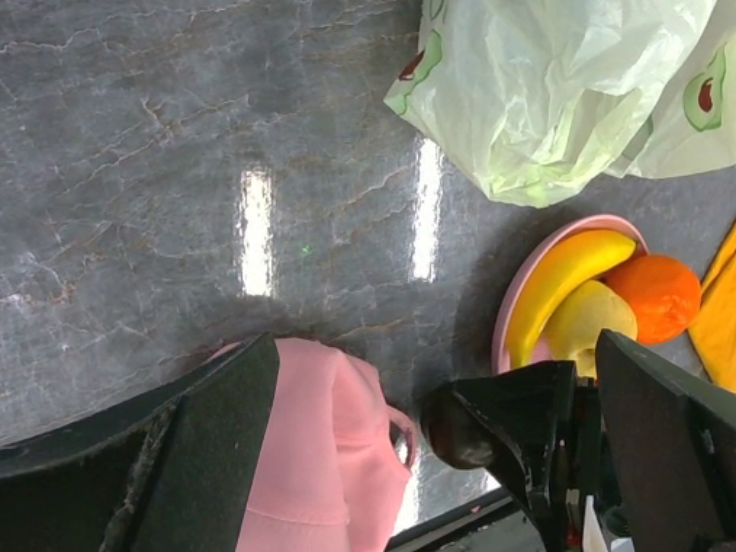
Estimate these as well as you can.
If arms enter from the left and right edges of the photo and the nearer arm always does the grasp, should the left arm take the bag located at (559, 28)?
[1] no
[2] yes
[1]
Which half of the photo should I crop off to remove the orange located at (659, 286), left or right?
[1] left
[2] right
[2]
